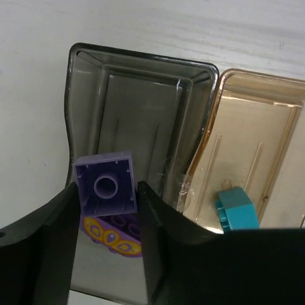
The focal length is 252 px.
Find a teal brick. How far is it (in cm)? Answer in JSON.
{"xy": [238, 210], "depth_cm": 17.5}
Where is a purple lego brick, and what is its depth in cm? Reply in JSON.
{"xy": [105, 184], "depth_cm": 14.5}
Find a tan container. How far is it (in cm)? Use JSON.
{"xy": [256, 127], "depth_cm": 18.9}
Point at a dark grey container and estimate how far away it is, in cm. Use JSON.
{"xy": [142, 60], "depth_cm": 13.3}
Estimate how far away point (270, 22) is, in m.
0.17
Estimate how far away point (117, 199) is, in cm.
14.4
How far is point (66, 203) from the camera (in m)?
0.11
